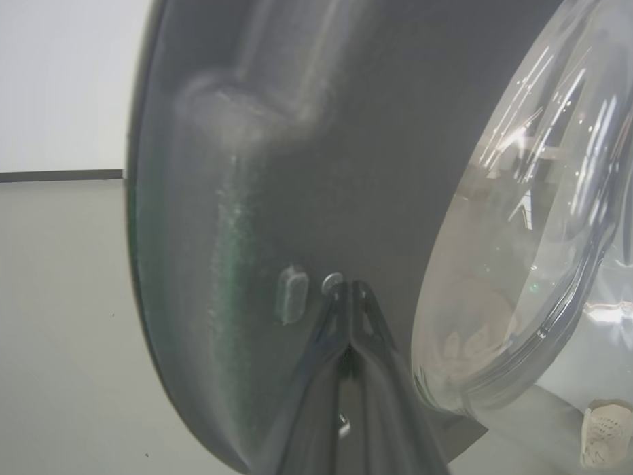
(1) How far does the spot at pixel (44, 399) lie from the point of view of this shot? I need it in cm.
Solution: about 63.6 cm
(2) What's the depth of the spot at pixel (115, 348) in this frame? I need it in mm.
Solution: about 685 mm
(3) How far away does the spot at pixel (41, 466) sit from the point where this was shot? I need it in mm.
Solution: about 548 mm
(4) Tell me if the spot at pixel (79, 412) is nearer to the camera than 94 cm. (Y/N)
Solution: Y
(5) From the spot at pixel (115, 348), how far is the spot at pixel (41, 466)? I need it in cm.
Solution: about 20.2 cm
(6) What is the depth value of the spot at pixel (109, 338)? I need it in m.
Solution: about 0.685 m
